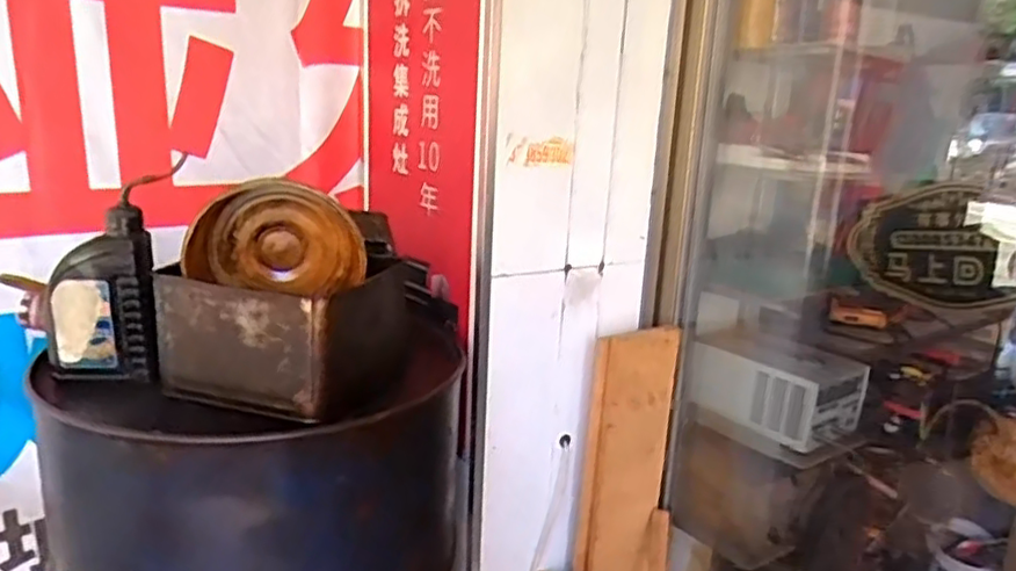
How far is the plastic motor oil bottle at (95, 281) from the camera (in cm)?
90.7
